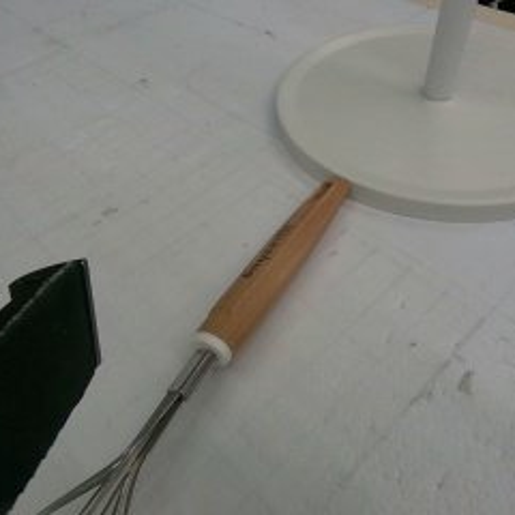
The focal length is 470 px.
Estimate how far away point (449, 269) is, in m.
0.219
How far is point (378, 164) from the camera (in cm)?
25.2
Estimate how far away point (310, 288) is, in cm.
21.7
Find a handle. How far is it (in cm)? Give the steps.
Position in the image: (249, 297)
Endpoints: (259, 254), (291, 278)
Size in pixels = √((291 - 259)² + (278 - 254)²) = 40 px
True size ≈ 1.8 cm
Depth = focal length · true size / size in pixels = 470 · 1.8 / 40 = 21.1 cm
